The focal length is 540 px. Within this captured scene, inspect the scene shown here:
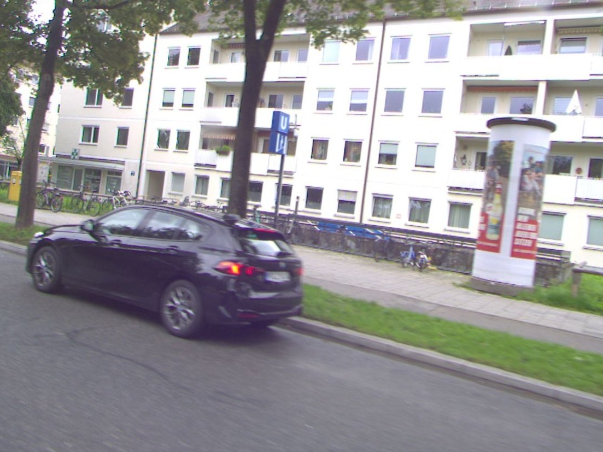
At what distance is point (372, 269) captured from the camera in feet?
47.9

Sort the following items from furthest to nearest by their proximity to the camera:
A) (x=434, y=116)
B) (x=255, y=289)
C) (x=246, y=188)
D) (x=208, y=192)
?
(x=208, y=192) > (x=434, y=116) > (x=246, y=188) > (x=255, y=289)

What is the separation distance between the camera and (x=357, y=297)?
10051 mm

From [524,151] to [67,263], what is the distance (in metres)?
10.0

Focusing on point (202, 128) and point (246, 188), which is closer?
point (246, 188)

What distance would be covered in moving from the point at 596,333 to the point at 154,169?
3448cm

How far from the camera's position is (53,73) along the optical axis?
525 inches

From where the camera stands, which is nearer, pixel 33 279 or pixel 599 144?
pixel 33 279

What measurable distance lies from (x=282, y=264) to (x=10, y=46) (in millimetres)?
11457

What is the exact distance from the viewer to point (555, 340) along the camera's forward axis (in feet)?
26.6

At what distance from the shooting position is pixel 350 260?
16.3m

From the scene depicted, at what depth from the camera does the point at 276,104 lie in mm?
37816

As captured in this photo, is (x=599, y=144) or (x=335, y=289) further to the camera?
(x=599, y=144)

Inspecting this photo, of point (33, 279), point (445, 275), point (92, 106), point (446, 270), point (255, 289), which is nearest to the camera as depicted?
point (255, 289)

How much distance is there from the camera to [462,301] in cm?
1089

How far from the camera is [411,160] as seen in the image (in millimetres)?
30088

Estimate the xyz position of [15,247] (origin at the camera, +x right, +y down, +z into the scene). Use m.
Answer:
(-6.19, 0.44, 11.60)

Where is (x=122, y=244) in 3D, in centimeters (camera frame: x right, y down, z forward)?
(-227, 22, 681)

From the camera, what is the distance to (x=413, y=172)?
29999mm

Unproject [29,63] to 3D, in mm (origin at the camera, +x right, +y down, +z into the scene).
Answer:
(-7057, -4080, 13856)

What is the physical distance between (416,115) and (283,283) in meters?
25.2

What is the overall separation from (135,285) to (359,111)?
106 feet

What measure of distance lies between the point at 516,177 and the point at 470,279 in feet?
12.1
